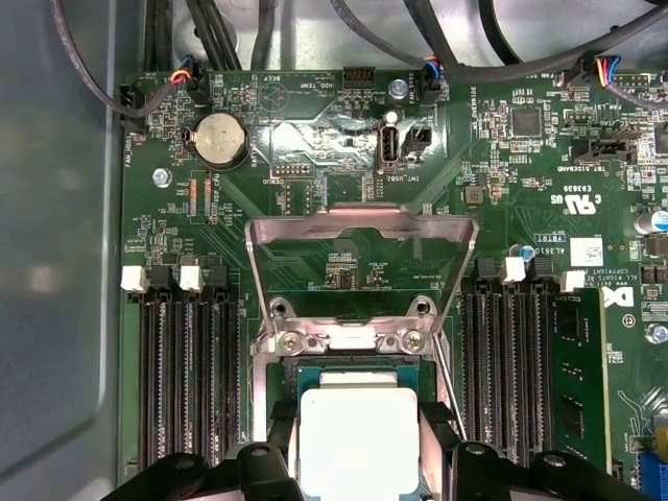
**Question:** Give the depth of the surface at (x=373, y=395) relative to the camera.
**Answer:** Approximately 14.6 centimeters.

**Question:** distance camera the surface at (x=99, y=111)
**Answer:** Approximately 15.3 centimeters.

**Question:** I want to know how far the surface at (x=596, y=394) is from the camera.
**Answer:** Approximately 13.1 centimeters.

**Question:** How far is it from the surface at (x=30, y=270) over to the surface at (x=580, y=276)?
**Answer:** Approximately 17.5 centimeters.

